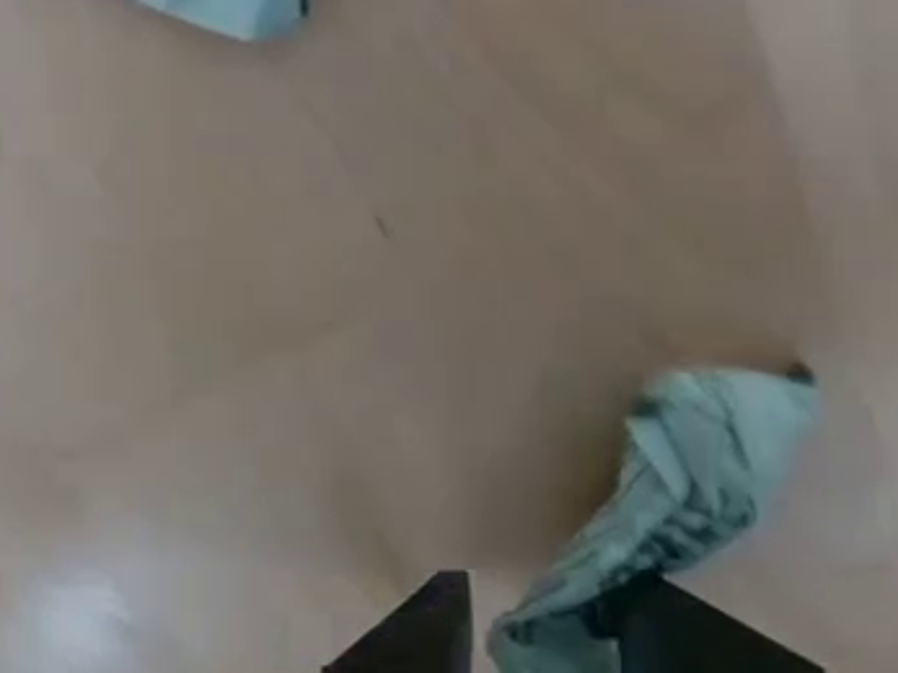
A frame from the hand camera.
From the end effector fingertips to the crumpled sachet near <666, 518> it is 1.9 centimeters.
